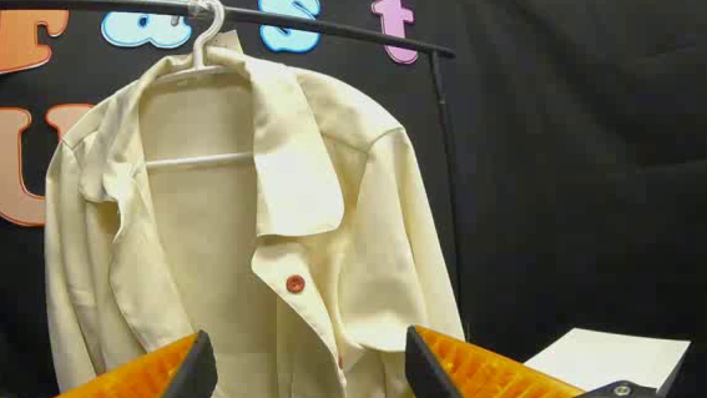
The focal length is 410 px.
The distance from the camera to the point at (341, 51) is 114cm.
Measured from the camera, the point at (506, 131) is 151cm away.
The point at (198, 302) lies at roughly 40cm from the camera.
